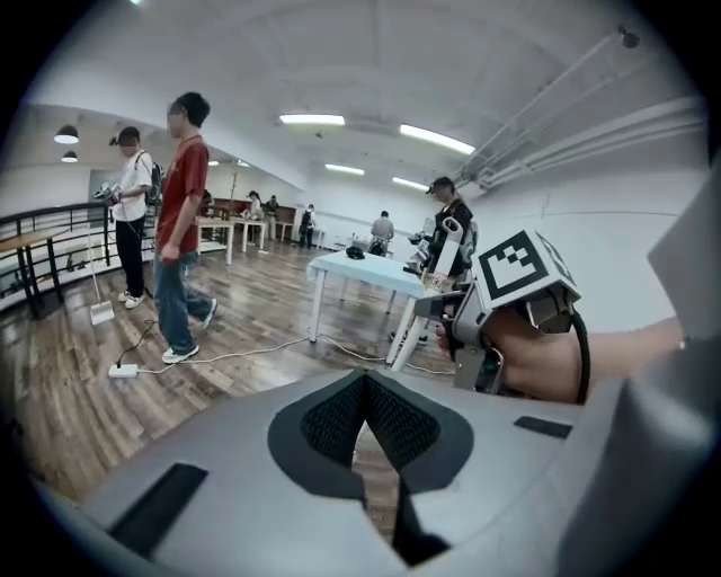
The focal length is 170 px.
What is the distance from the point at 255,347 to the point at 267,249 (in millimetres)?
3849

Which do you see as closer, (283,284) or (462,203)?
(462,203)

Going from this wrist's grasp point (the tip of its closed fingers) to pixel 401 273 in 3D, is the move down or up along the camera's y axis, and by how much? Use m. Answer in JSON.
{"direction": "up", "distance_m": 0.165}

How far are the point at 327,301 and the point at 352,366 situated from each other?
1206 millimetres

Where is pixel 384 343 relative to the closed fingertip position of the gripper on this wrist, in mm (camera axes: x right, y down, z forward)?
(228, 531, 1594)

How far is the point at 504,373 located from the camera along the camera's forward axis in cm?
13.4

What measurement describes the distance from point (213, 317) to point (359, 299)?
1961mm

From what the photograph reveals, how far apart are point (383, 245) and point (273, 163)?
12.280ft

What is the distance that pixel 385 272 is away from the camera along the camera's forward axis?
1306mm

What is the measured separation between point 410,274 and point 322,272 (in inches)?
29.71

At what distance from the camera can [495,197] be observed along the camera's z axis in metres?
3.08

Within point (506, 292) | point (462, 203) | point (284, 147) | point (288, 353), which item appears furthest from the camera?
point (284, 147)

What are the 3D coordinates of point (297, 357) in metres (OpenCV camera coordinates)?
(-0.495, 0.553, 1.224)

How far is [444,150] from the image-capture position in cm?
299.9

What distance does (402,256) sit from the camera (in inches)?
241.87

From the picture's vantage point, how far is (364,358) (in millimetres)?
1404

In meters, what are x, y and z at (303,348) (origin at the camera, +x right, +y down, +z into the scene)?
(-0.485, 0.519, 1.337)

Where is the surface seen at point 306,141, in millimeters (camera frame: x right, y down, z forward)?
(-1574, -4180, 3905)

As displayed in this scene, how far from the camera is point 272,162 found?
3.65 meters

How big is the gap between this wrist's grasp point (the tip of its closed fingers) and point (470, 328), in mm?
100

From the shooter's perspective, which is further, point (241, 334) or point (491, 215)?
point (491, 215)

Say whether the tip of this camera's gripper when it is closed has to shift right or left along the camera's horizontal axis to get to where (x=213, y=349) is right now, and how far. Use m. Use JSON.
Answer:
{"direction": "left", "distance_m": 1.104}

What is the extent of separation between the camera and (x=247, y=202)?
5.16 m

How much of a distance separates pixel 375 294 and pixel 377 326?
3.689 ft

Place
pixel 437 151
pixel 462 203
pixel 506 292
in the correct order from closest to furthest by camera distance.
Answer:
pixel 506 292 < pixel 462 203 < pixel 437 151

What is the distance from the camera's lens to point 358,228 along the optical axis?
5.82 m

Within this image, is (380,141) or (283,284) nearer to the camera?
(283,284)
